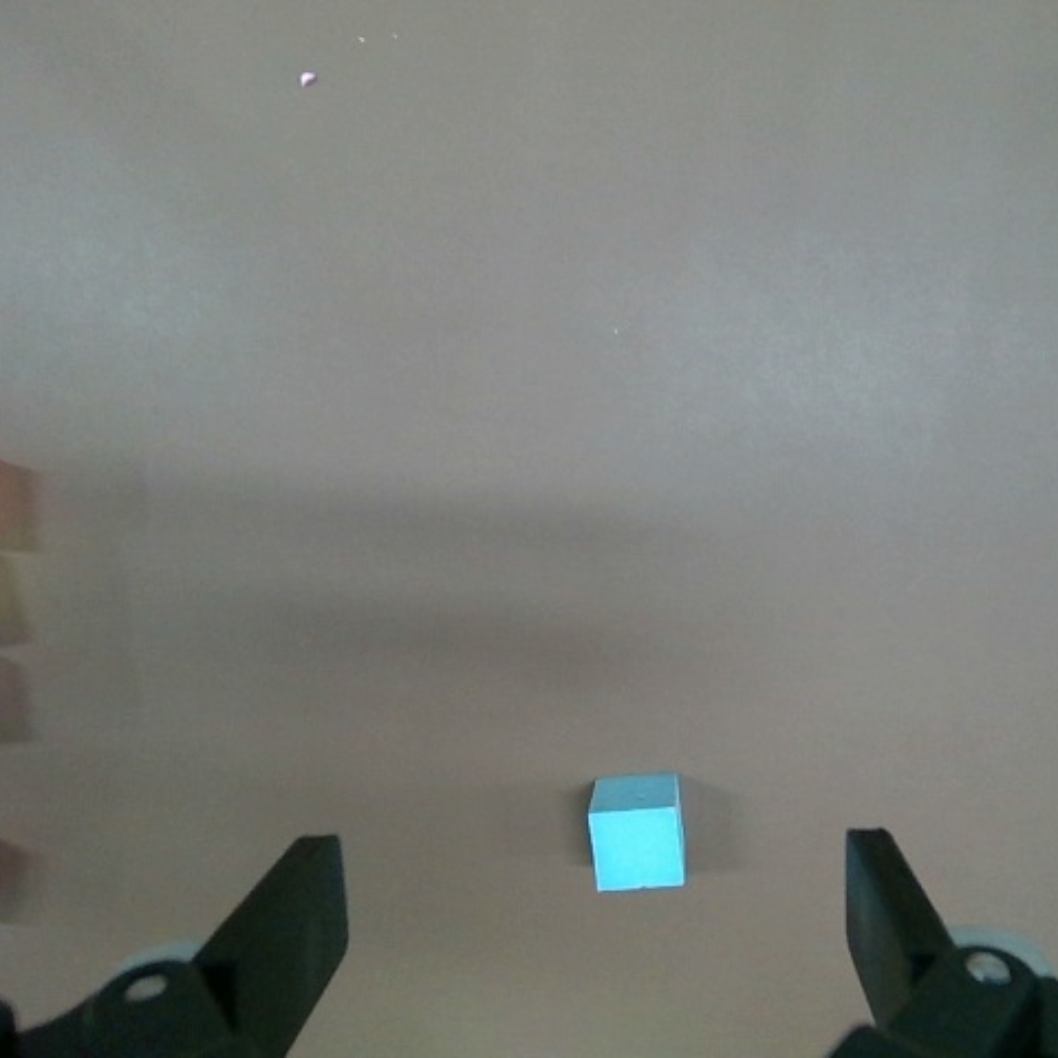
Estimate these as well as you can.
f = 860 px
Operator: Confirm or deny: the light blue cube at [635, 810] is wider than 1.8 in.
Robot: yes
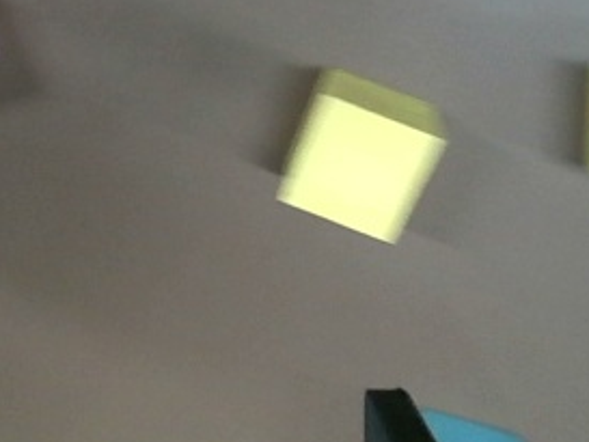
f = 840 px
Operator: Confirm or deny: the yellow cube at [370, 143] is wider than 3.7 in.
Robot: no
